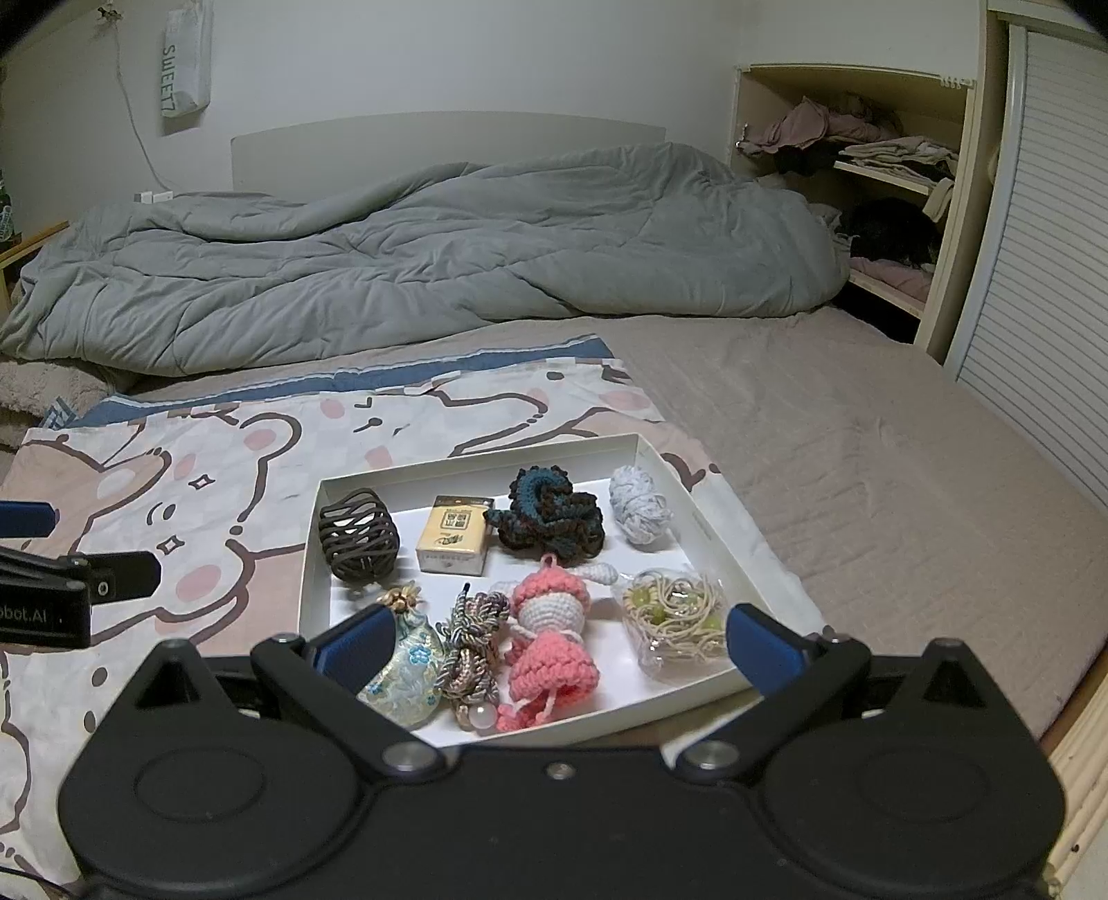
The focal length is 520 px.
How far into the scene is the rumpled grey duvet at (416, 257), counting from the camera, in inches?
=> 32.6in.
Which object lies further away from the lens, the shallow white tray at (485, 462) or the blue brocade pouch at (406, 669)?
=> The shallow white tray.
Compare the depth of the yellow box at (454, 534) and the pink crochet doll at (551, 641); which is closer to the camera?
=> The pink crochet doll.
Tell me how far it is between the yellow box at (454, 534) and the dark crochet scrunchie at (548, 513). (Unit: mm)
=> 79mm.
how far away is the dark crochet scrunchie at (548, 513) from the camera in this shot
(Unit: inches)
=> 15.9in.
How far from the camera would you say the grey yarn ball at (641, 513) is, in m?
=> 0.426m.
